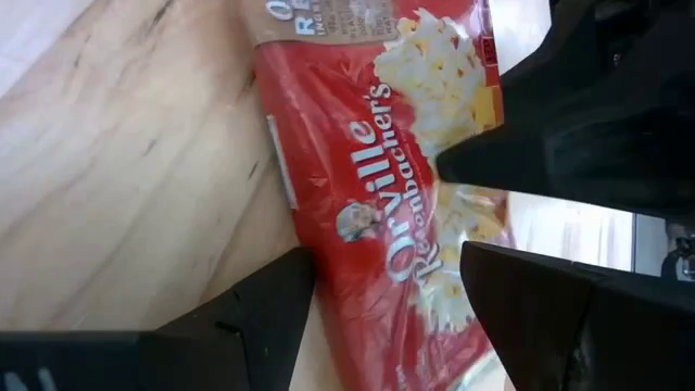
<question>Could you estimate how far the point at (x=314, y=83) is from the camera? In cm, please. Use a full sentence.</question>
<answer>The distance between the lens and the point at (x=314, y=83) is 8.5 centimetres.</answer>
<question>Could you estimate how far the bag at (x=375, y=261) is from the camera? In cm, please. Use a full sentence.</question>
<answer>The distance between the lens and the bag at (x=375, y=261) is 9.5 centimetres.</answer>
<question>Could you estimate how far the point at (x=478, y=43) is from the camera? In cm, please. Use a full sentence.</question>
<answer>The distance between the lens and the point at (x=478, y=43) is 11.8 centimetres.</answer>
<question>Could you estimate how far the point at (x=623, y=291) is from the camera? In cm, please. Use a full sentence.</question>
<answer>The distance between the lens and the point at (x=623, y=291) is 5.4 centimetres.</answer>
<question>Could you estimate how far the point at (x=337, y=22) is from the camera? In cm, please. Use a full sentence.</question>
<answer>The distance between the lens and the point at (x=337, y=22) is 8.9 centimetres.</answer>
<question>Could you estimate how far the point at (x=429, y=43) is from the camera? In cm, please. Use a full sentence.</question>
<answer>The distance between the lens and the point at (x=429, y=43) is 10.6 centimetres.</answer>
